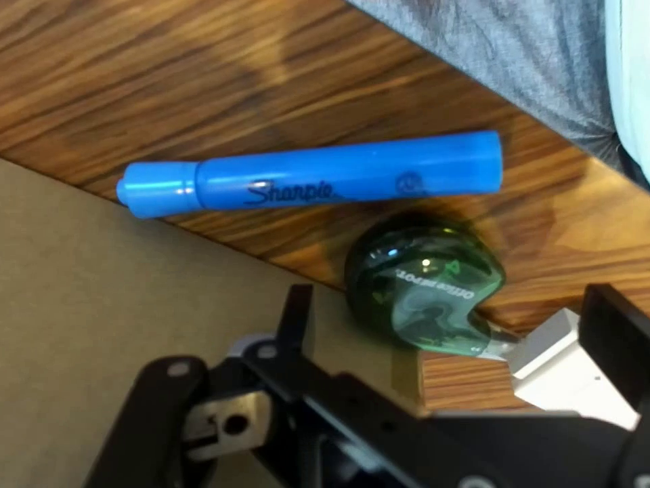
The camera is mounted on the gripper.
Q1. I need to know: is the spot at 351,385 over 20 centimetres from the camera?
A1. Nope

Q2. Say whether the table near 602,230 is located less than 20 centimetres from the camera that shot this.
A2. Yep

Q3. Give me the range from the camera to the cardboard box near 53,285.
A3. 14.7 centimetres

